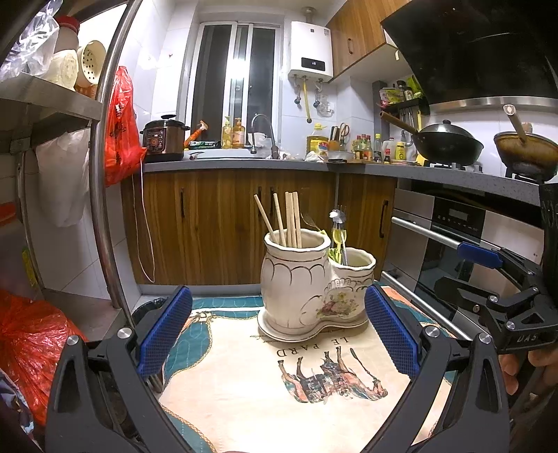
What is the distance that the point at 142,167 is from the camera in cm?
83.3

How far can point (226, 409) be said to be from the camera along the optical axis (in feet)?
0.54

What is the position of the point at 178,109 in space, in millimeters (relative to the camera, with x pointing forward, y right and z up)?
(1360, -764, 926)

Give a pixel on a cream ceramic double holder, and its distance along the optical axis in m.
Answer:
(307,286), 0.246 m

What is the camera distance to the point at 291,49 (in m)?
1.24

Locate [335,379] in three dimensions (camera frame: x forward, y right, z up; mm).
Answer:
(211, 73, -186)

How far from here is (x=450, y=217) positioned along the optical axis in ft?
1.53

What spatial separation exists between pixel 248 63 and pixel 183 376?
81.74 inches

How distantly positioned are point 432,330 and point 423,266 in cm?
66.0

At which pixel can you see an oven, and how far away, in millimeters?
[453,237], 450 millimeters

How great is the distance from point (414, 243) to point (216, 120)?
164.3 cm

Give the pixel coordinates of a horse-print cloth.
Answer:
[279,394]

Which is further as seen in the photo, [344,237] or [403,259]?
[403,259]

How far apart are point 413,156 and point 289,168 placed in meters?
0.85

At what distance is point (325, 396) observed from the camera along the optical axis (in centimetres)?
18.7

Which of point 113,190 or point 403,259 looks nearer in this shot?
point 403,259

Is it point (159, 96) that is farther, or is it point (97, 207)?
point (159, 96)

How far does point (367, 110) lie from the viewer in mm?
1376

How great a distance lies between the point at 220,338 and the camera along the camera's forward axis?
27.8cm

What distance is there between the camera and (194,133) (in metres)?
1.50
